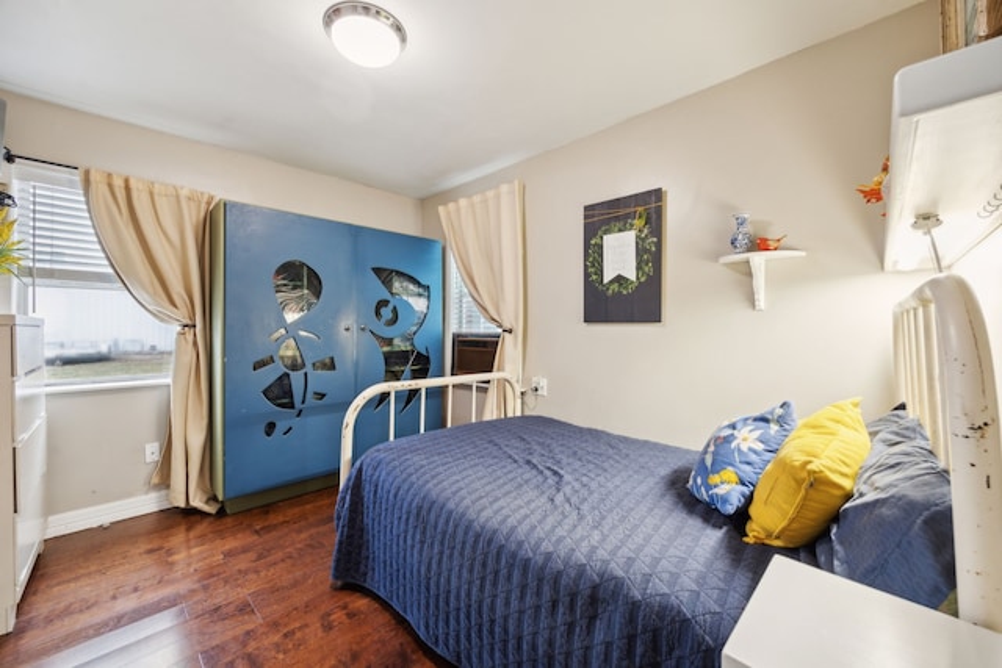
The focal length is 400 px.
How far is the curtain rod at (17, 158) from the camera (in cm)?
197.8
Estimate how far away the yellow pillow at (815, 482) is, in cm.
91.9
